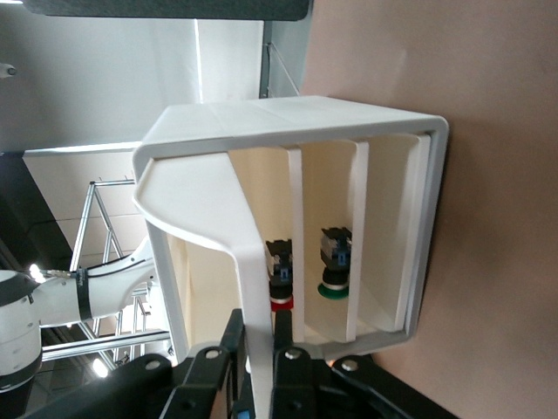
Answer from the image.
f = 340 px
Need depth of the surface at column 536, row 166 from the camera. (Unit: m) Answer in a sentence.
Answer:
The surface at column 536, row 166 sits 0.252 meters from the camera.
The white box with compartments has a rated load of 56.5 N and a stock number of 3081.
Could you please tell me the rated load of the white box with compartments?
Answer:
The white box has a rated load of 56.5 N.
Depth to the red-capped button at column 279, row 279, please. (Unit: m) Answer in a sentence.
Answer:
The red-capped button at column 279, row 279 is at a depth of 0.364 meters.
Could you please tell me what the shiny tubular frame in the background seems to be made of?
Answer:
Shiny metal
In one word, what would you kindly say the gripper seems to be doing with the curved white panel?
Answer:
Opening
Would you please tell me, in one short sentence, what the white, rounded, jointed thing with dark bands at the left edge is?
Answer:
It appears to be a robot arm.
